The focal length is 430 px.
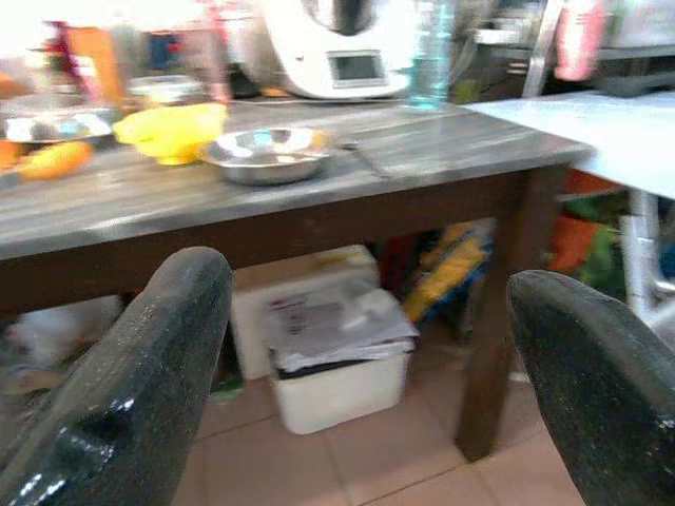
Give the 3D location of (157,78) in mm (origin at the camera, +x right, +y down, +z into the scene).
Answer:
(-348, -333, 825)

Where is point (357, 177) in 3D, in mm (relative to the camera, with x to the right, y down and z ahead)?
(22, -83, 488)

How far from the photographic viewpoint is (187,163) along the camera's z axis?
1.784 feet

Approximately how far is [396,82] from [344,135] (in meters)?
0.28

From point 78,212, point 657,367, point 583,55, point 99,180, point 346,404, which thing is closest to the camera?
point 657,367

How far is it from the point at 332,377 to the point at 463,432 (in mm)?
317

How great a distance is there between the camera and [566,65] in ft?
2.79

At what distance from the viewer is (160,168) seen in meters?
0.54

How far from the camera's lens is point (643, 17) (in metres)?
0.93

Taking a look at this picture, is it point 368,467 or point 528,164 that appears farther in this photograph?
point 368,467

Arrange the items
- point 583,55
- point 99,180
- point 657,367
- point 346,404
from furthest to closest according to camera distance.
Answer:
point 346,404 > point 583,55 > point 99,180 > point 657,367

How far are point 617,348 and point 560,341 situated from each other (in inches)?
0.52

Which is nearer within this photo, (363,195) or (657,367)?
(657,367)

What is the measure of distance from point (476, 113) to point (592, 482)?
792mm

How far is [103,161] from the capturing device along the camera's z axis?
0.58 m

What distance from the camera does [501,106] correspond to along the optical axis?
32.89 inches

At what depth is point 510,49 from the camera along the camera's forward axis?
0.97 metres

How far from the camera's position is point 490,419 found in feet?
2.92

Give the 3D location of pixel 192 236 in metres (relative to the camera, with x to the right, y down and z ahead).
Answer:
(-0.152, -0.015, 0.448)

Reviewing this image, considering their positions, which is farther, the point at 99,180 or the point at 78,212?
the point at 99,180

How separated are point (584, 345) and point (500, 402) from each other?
35.48 inches

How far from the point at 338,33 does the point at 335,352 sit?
0.66 meters

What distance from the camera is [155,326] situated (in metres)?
0.07
